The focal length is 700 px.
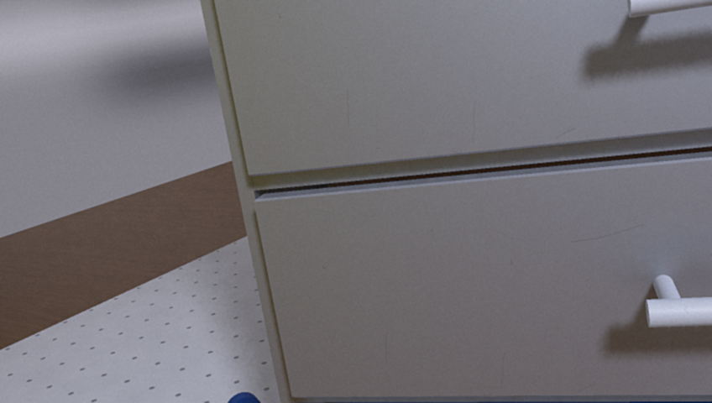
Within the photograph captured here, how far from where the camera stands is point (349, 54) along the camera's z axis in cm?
30.7

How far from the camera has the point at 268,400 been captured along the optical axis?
2.065 feet

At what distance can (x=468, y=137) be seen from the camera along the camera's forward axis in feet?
0.996

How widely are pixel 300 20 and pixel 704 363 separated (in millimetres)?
232

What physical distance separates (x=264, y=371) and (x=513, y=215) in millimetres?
441

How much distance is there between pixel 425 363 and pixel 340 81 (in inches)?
5.56

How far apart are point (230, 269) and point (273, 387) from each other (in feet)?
1.289

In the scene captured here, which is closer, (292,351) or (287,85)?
(287,85)

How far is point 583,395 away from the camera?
322 mm

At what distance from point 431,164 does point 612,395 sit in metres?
0.135

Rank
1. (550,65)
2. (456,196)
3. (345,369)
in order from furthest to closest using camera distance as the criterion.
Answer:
(345,369) > (456,196) > (550,65)

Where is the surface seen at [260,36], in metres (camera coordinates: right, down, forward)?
(-0.043, -0.075, 0.315)

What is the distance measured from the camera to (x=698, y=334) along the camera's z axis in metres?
0.301

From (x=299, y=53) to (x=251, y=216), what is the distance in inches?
3.51

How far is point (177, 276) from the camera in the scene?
103.0cm

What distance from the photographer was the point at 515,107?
295mm

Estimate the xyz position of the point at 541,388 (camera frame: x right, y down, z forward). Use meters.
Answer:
(0.087, 0.088, 0.327)

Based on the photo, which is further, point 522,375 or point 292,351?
point 292,351

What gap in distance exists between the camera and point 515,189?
305 mm

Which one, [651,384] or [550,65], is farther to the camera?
[651,384]

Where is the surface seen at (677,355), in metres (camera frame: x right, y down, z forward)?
(0.142, 0.068, 0.306)

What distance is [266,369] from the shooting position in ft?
2.260

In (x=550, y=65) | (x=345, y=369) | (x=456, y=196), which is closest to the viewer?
(x=550, y=65)
